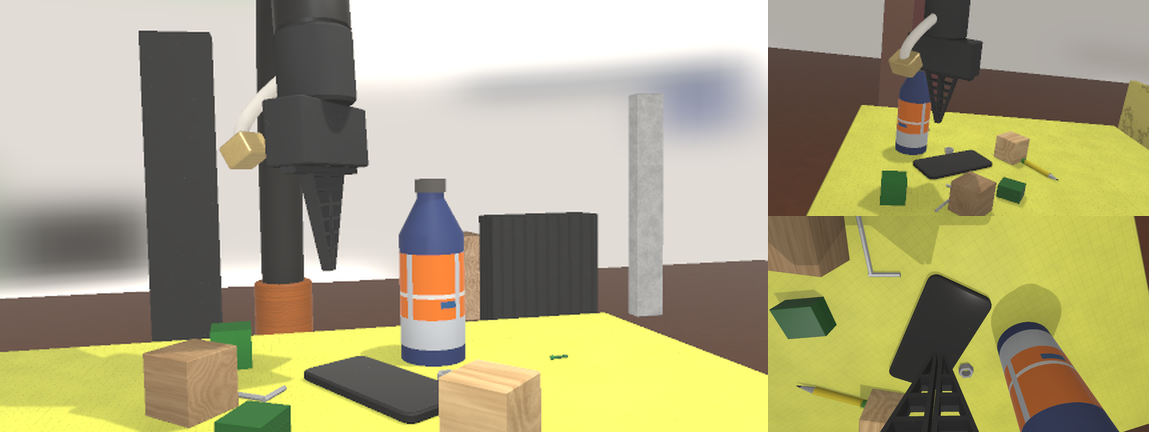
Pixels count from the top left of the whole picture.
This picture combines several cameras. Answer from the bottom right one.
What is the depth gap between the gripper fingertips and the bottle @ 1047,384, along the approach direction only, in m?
0.011 meters
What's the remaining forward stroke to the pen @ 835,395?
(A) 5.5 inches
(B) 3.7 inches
(B) 3.7 inches
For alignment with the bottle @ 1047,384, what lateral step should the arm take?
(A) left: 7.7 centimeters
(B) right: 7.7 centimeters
(B) right: 7.7 centimeters
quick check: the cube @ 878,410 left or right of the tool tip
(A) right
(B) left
(B) left
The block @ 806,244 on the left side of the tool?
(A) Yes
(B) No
(A) Yes
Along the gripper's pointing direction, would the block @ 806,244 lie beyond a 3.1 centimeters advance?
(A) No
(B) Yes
(B) Yes
